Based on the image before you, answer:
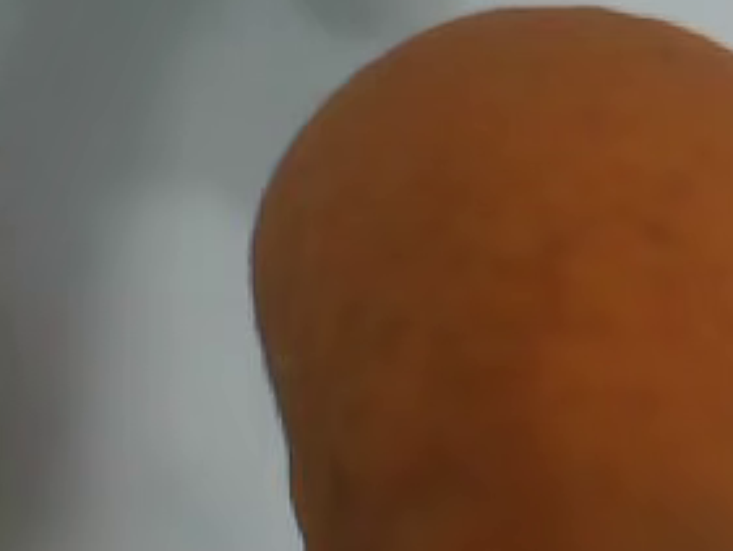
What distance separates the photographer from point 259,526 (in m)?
0.357

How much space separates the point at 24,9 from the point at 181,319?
99 mm

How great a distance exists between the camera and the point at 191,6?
376 millimetres

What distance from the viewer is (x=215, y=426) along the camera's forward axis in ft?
1.189

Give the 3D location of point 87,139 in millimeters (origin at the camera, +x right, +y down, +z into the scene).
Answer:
(-76, -37, 379)

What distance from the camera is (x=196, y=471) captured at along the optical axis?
14.27 inches

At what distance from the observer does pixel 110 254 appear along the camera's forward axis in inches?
14.71

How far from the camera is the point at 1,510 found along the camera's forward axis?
37.3cm

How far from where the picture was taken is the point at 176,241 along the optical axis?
37.0 centimetres

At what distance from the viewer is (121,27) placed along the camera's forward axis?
380 millimetres

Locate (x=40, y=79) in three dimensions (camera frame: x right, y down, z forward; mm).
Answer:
(-89, -54, 383)

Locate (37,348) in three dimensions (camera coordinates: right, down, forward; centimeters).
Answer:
(-8.7, 1.9, 37.5)

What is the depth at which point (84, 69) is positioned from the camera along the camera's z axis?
0.381 m
